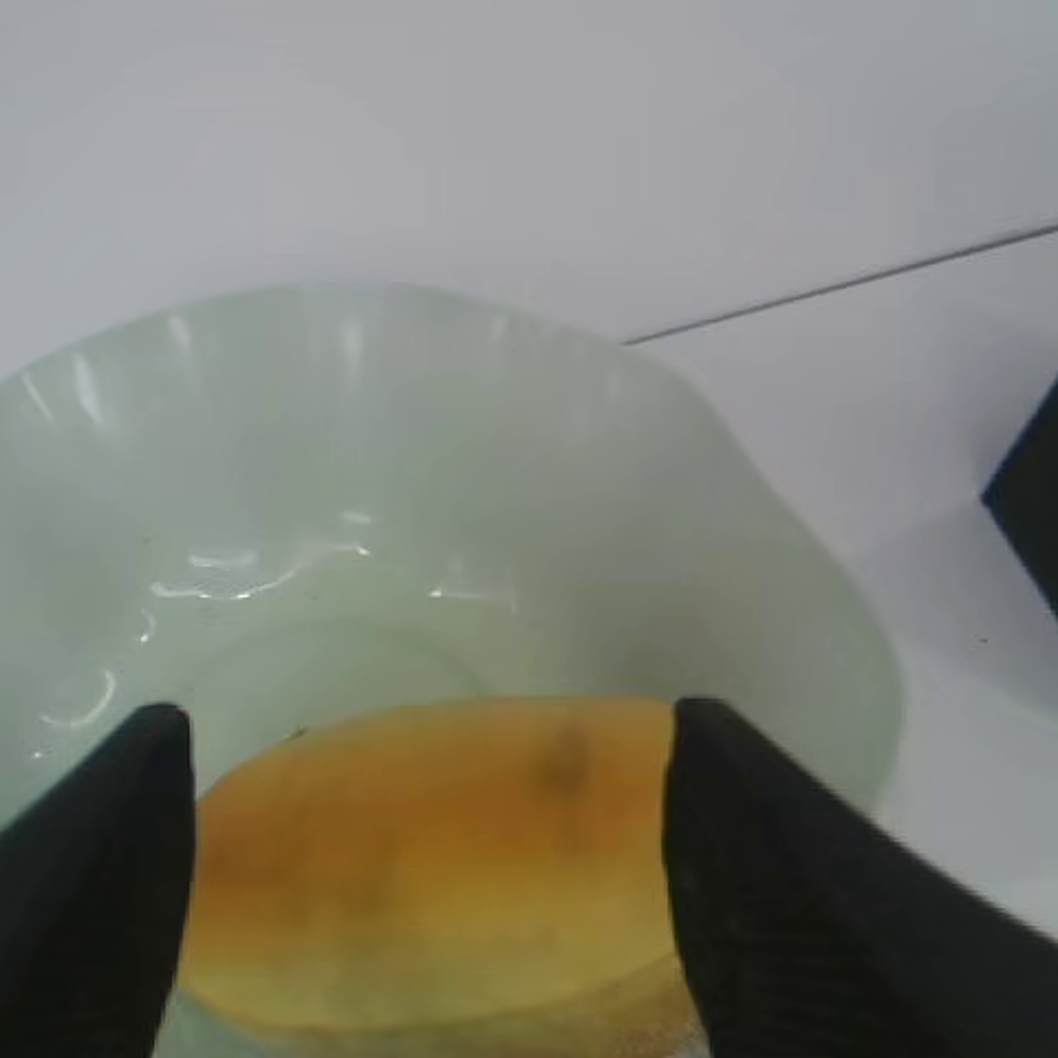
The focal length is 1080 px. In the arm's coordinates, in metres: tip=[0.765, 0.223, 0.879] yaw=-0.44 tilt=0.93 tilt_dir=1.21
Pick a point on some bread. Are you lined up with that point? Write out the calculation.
Bread: pixel (428, 884)
Spot straight below the gripper: (458, 885)
Gap right in the image ≈ -0.004 m
Gap up in the image ≈ 0.000 m
Image right, in the arm's axes = (cos(yaw), sin(yaw)) = (cos(-0.44), sin(-0.44)) = (0.905, -0.426)
Image up, in the arm's axes = (-sin(yaw), cos(yaw)) = (0.426, 0.905)
Move = gap right · image right + gap up · image up = -0.004 · (0.905, -0.426) + 0.000 · (0.426, 0.905) = (-0.004, 0.002) m
New position = tip + move = (0.765, 0.223) + (-0.004, 0.002) = (0.761, 0.225) m
Length of the move = √((-0.004)² + 0.002²) = 0.004 m
Lined up (within 0.02 m)? 0.004 < 0.02, so yes
